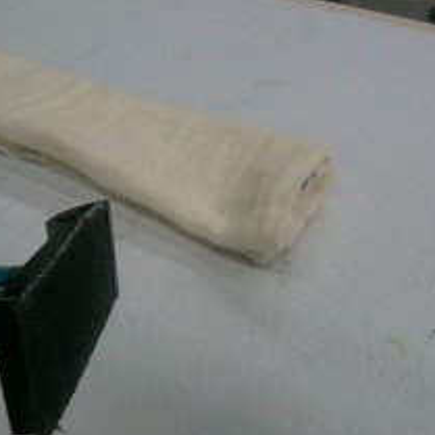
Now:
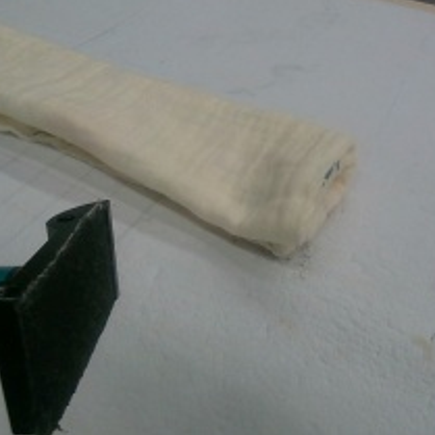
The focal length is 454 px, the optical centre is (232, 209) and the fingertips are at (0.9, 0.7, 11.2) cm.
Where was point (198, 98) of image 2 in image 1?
[181, 114]
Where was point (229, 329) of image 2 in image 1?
[214, 334]
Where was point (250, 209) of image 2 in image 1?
[232, 220]
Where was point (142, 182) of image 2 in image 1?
[127, 196]
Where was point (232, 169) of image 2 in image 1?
[213, 181]
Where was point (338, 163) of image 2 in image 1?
[314, 173]
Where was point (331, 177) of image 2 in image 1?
[308, 187]
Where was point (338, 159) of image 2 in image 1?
[314, 169]
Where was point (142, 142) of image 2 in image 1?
[127, 157]
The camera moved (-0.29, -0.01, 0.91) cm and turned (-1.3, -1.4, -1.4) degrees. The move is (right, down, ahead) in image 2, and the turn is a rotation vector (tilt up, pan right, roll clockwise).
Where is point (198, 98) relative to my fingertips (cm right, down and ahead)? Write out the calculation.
In image 1: (181, 114)
Lens distortion: small
Corrected for the turn = (181, 114) rotated by (1.3, 1.4, 1.4) degrees = (194, 102)
Shift in x = 194 - 198 = -4 px, too small to triangulate
Depth by eye ≈ 23.5 cm
Right of the camera = (x - centre x) · depth / focal length = (198 - 232) · 23.5 / 454 = -1.8 cm
Down from the camera = (y - centre y) · depth / focal length = (98 - 209) · 23.5 / 454 = -5.7 cm
From the fingertips = (right, down, depth) - fingertips = (-1.8, -5.7, 23.5) - (0.9, 0.7, 11.2) = (-2.7, -6.4, 12.3) cm
Would the fingertips close on that exact spot? no
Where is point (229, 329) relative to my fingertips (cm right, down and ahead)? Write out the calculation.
In image 1: (214, 334)
Lens distortion: small
Corrected for the turn = (214, 334) rotated by (1.3, 1.4, 1.4) degrees = (222, 323)
Shift in x = 222 - 229 = -7 px, too small to triangulate
Depth by eye ≈ 16.5 cm
Right of the camera = (x - centre x) · depth / focal length = (229 - 232) · 16.5 / 454 = -0.1 cm
Down from the camera = (y - centre y) · depth / focal length = (329 - 209) · 16.5 / 454 = 4.4 cm
From the fingertips = (right, down, depth) - fingertips = (-0.1, 4.4, 16.5) - (0.9, 0.7, 11.2) = (-1.0, 3.7, 5.3) cm
Would the fingertips close on that exact spot? no
